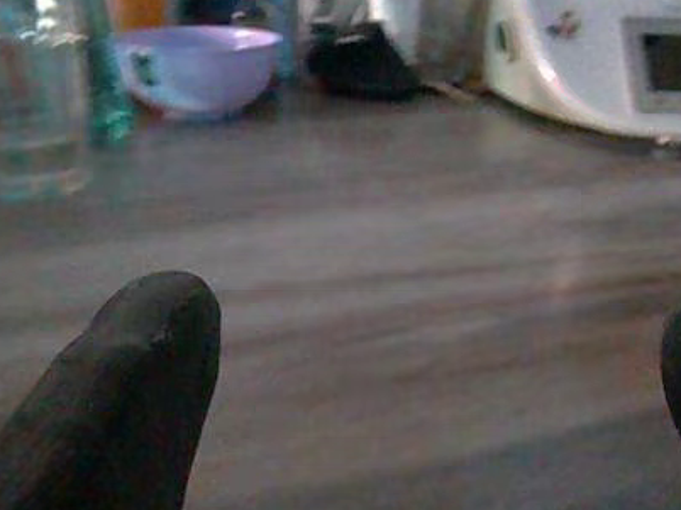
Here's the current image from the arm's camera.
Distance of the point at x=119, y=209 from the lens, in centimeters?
About 39.2 cm.

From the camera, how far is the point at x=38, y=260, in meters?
About 0.334 m.

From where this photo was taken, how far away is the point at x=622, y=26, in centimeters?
About 51.8 cm.

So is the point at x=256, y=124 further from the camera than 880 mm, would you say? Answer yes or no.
No.

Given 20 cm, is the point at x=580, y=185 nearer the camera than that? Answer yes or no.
No.

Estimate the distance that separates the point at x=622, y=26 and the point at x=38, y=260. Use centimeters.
About 43.9 cm.

